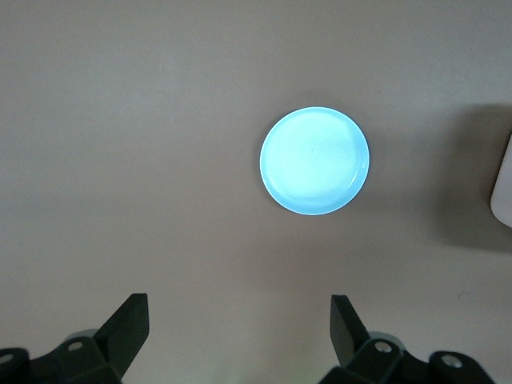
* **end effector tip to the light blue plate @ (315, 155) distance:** 41.1 cm
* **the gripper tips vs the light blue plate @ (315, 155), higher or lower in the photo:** lower
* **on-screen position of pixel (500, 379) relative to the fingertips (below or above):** below
